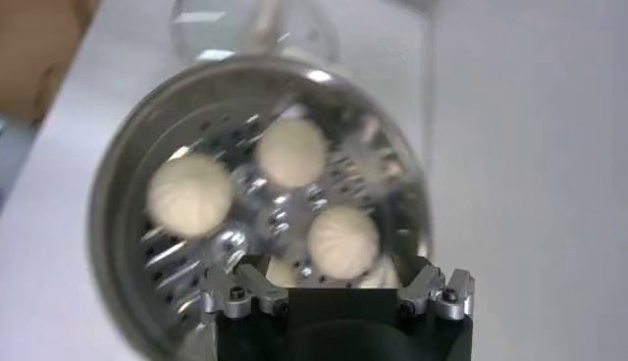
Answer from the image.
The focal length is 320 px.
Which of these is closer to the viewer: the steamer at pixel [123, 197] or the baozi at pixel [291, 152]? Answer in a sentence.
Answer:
In this photo, of the steamer at pixel [123, 197] and the baozi at pixel [291, 152], the one closer to the camera is the steamer.
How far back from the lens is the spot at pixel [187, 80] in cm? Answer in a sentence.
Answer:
From the viewpoint of this photo, the spot at pixel [187, 80] is 27.5 centimetres away.
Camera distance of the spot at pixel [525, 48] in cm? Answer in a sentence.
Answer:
From the lens, the spot at pixel [525, 48] is about 49.4 centimetres away.
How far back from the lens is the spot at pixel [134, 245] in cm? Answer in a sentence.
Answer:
In camera coordinates, the spot at pixel [134, 245] has a depth of 28.3 centimetres.
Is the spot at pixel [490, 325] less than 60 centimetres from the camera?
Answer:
Yes
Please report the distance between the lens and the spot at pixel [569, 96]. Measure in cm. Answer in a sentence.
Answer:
The camera is separated from the spot at pixel [569, 96] by 43.4 centimetres.
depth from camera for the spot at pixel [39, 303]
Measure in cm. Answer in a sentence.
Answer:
The picture puts the spot at pixel [39, 303] at a depth of 37.1 centimetres.
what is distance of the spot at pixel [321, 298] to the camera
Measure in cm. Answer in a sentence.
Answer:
In this image, the depth of the spot at pixel [321, 298] is roughly 15.7 centimetres.
